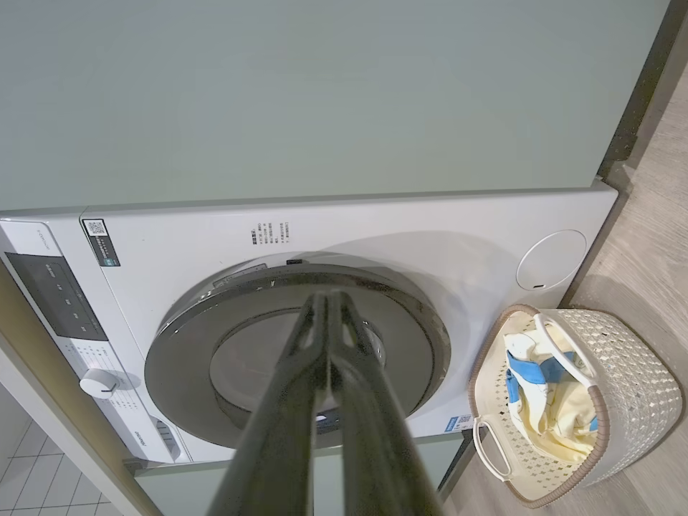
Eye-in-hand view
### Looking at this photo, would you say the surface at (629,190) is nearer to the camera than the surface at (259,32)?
no

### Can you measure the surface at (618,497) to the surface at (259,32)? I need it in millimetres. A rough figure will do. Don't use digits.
seven hundred eighty-eight millimetres

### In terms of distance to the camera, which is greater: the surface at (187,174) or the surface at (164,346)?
the surface at (164,346)

